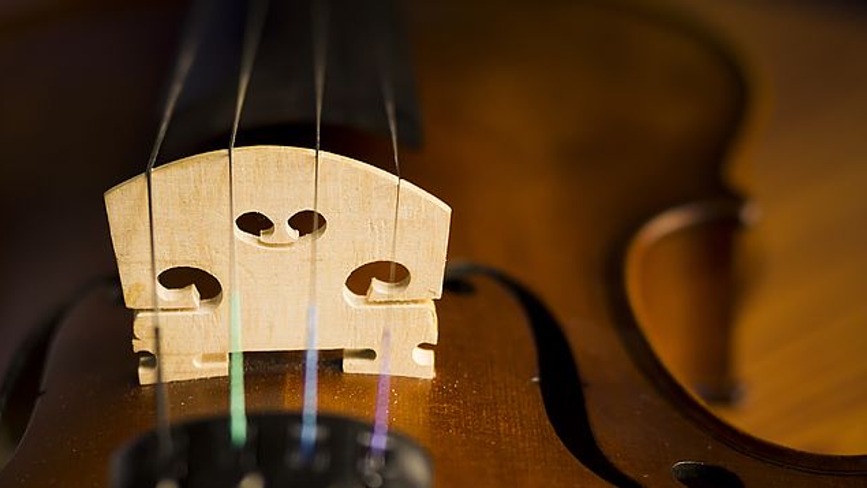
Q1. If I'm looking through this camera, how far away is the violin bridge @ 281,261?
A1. 25.4 cm, roughly.

